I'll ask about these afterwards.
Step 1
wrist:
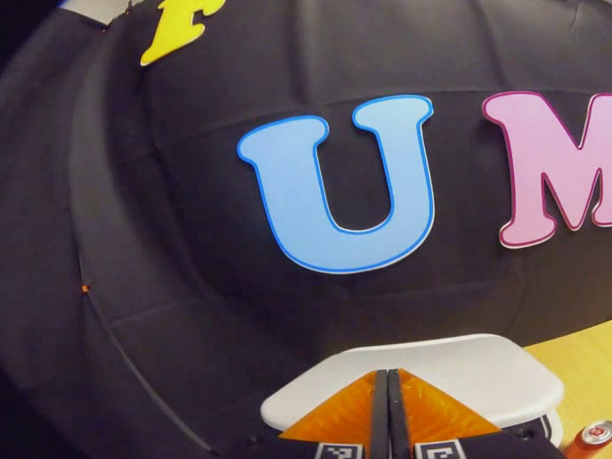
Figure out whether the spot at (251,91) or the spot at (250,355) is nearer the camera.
The spot at (251,91)
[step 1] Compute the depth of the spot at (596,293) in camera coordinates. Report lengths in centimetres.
Approx. 36.0 cm
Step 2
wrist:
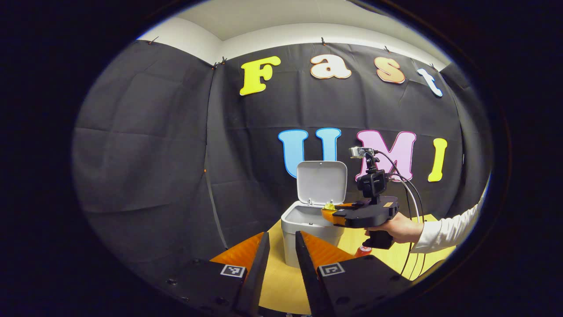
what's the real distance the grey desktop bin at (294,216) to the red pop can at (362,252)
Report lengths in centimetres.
Approx. 34.0 cm
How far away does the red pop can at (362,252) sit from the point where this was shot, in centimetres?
Approx. 36.2 cm
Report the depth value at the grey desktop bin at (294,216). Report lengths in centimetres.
Approx. 55.3 cm
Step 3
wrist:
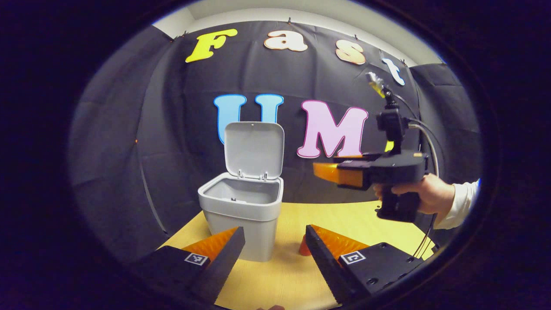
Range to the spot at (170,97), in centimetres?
Approx. 55.9 cm
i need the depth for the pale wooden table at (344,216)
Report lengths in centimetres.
Approx. 61.8 cm
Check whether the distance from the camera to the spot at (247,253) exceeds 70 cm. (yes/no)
No
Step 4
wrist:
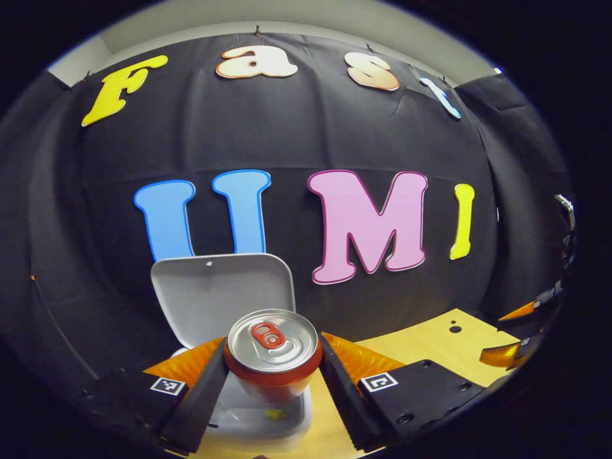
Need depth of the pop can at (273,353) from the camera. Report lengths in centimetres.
Approx. 9.7 cm
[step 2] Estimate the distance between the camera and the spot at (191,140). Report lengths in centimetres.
Approx. 69.0 cm
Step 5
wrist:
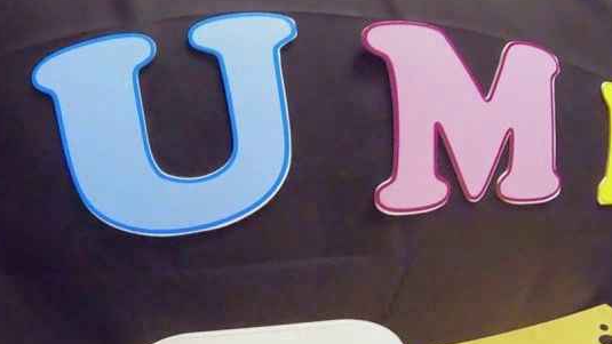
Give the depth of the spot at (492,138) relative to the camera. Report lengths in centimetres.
Approx. 49.9 cm
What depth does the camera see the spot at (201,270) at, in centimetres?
Approx. 47.4 cm
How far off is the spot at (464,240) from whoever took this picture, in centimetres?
Approx. 53.5 cm
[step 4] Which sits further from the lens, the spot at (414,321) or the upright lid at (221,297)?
The spot at (414,321)
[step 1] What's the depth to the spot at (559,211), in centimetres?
Approx. 35.4 cm
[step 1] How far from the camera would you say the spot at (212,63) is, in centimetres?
Approx. 46.4 cm
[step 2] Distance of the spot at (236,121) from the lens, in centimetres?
Approx. 82.0 cm
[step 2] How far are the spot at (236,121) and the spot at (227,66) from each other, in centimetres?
Approx. 55.5 cm
